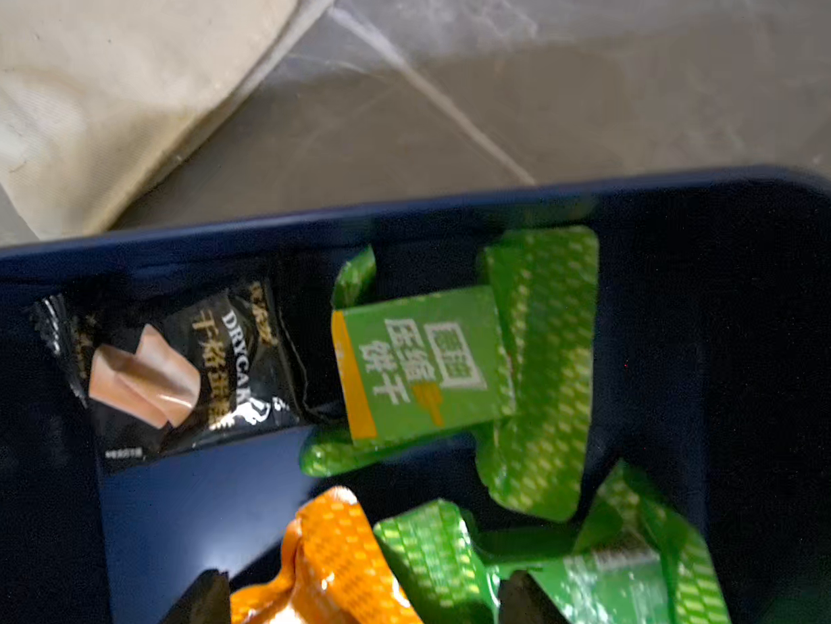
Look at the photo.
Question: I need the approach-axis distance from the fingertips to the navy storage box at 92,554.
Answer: 4.6 cm

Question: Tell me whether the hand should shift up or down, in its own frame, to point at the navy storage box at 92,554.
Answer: down

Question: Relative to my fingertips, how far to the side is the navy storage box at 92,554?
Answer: 9.0 cm to the left

